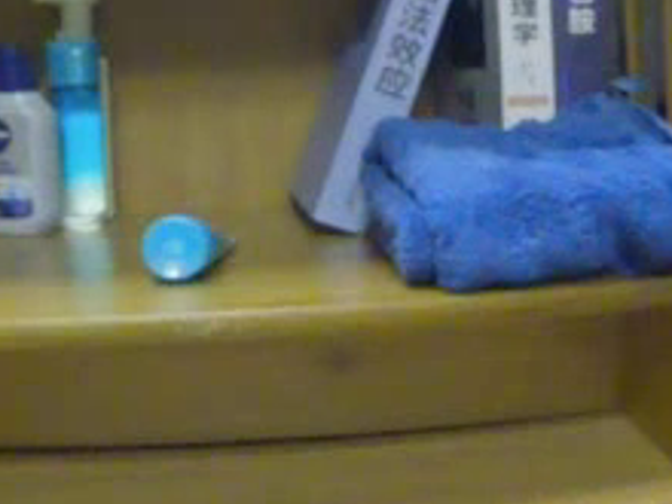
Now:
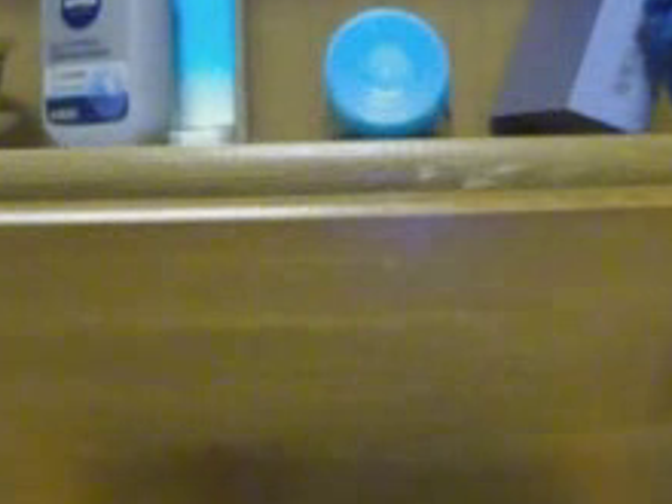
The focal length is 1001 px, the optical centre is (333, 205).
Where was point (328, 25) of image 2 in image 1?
[169, 123]
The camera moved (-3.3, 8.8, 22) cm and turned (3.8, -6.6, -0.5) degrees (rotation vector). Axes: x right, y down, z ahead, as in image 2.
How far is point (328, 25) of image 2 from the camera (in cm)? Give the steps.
Match in image 1: (169, 123)
Lens distortion: too large to triangulate
Depth by eye ≈ 52.5 cm
